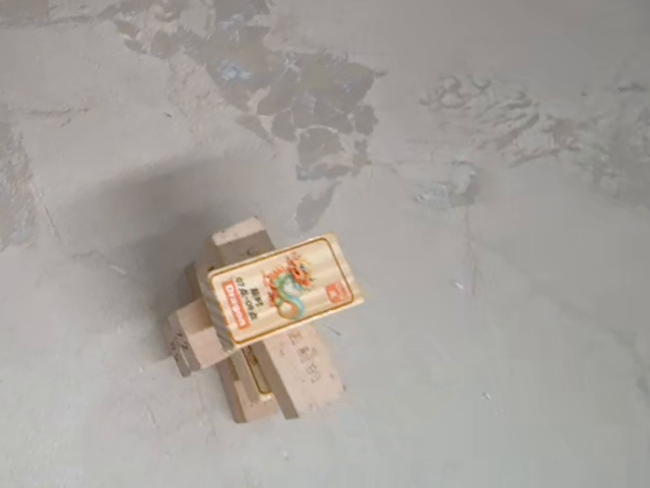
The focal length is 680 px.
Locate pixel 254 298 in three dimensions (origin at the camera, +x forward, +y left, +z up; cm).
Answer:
(29.7, 2.9, -2.1)

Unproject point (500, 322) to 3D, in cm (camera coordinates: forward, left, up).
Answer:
(45.3, -8.4, -3.5)

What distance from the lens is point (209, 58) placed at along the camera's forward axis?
0.421 metres

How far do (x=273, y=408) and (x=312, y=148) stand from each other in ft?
0.474

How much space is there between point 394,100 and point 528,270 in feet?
0.370

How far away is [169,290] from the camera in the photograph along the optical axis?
37.1 centimetres

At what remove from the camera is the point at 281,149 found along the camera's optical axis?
424 millimetres

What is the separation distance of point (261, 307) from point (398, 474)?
141mm

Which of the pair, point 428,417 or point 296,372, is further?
point 428,417

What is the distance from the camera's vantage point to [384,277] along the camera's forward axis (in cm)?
42.9

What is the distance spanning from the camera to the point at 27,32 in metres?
0.371

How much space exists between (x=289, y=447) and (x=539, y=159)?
0.772ft

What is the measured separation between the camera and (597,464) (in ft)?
1.481

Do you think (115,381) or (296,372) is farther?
(115,381)

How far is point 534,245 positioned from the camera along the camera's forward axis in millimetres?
477

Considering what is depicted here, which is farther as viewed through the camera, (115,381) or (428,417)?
(428,417)

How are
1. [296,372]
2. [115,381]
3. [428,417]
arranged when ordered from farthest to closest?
[428,417]
[115,381]
[296,372]

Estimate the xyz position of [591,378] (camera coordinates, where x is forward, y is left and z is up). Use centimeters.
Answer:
(46.6, -12.6, -6.0)

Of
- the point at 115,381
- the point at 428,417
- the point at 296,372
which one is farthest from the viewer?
the point at 428,417

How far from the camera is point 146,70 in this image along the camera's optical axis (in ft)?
1.312

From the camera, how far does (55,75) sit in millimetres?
372

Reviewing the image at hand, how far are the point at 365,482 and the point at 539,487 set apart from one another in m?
0.090

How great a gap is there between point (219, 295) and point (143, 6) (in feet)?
0.679
